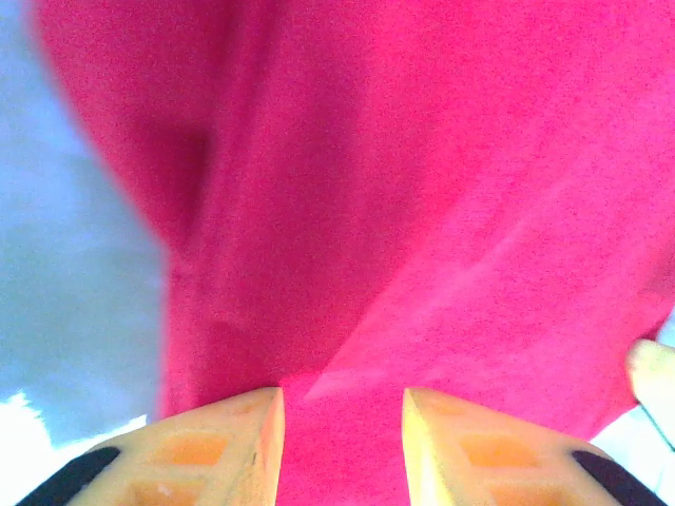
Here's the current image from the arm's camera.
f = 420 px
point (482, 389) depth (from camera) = 6in
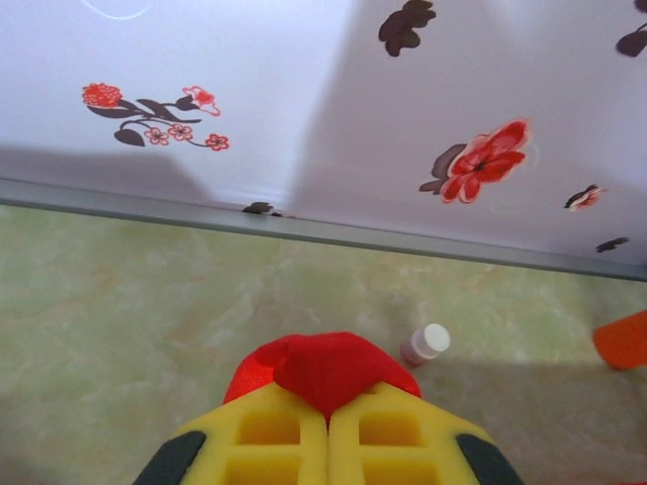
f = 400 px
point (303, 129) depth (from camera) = 14in
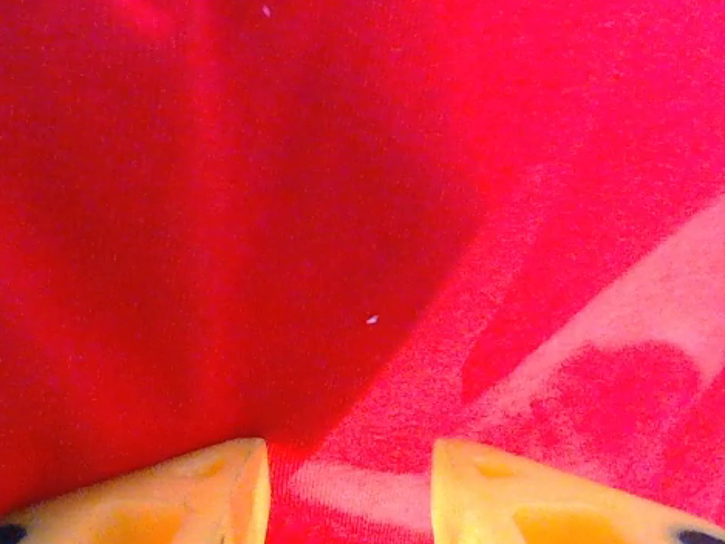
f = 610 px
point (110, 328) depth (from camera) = 3in
